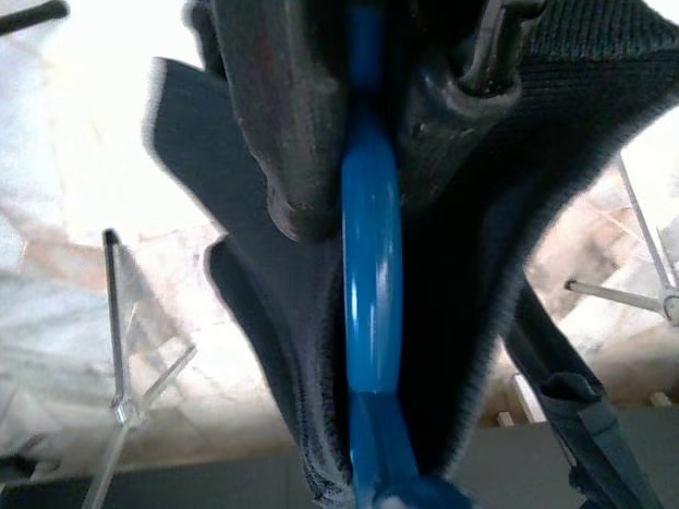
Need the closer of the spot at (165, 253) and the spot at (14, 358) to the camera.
spot at (165, 253)
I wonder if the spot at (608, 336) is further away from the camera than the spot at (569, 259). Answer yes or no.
Yes.
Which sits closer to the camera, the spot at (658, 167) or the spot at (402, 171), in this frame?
spot at (402, 171)
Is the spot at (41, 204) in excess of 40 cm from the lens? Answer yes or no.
Yes.
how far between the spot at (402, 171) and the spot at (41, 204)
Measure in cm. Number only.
100.4
